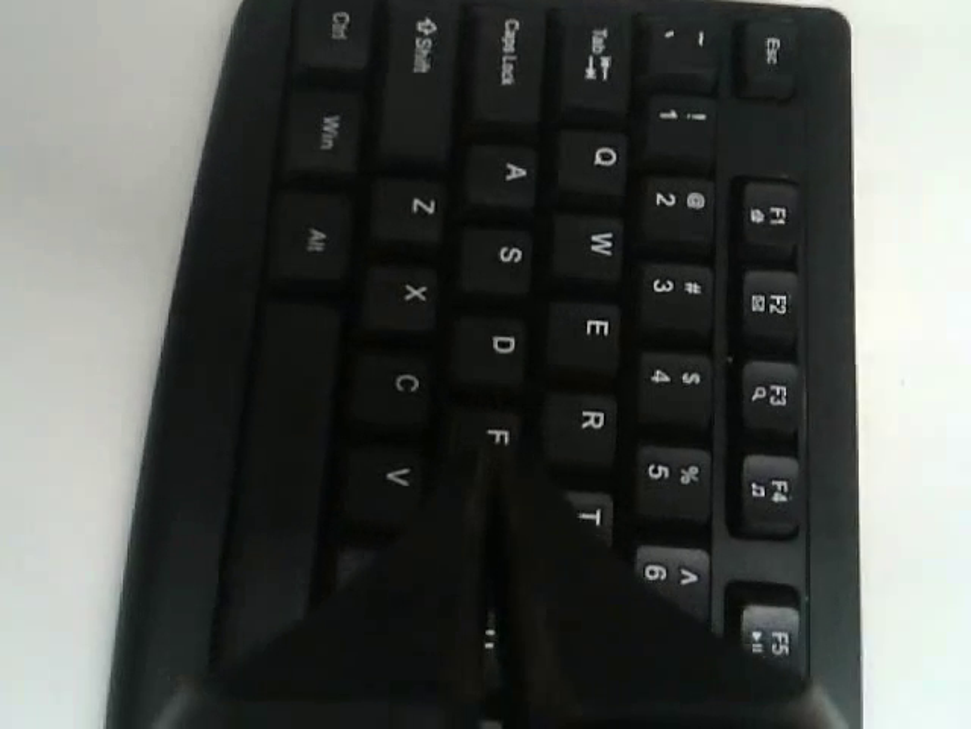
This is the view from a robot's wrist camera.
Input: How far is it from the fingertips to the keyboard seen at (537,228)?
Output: approximately 6.8cm
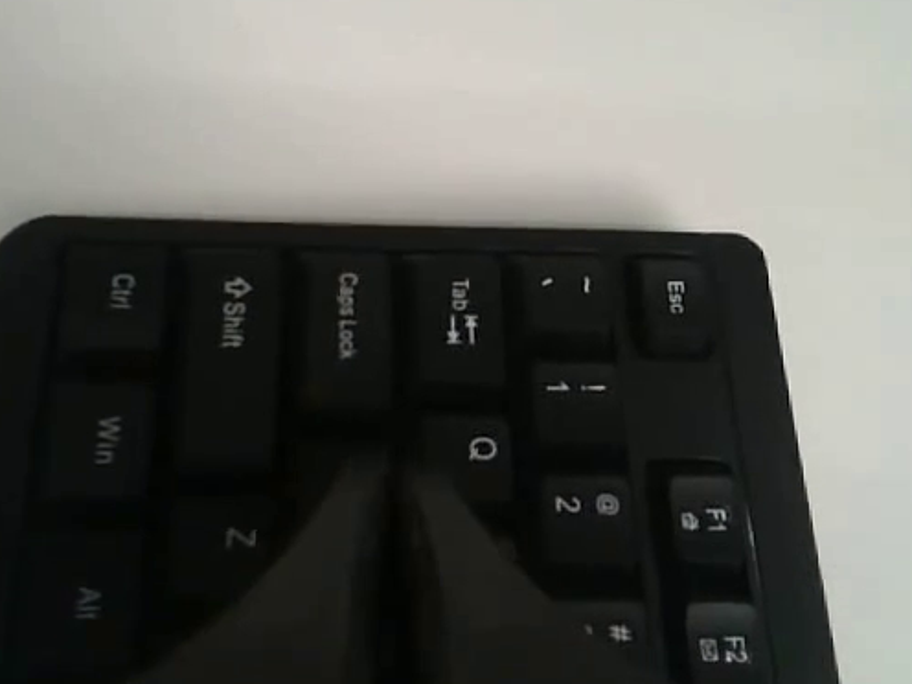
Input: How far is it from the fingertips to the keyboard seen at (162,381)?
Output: approximately 5.0cm
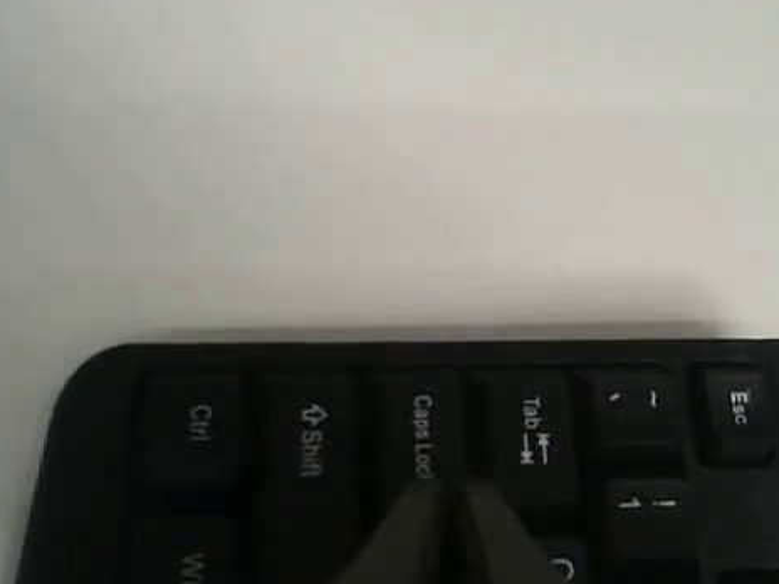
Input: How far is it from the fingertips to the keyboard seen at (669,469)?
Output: approximately 4.7cm
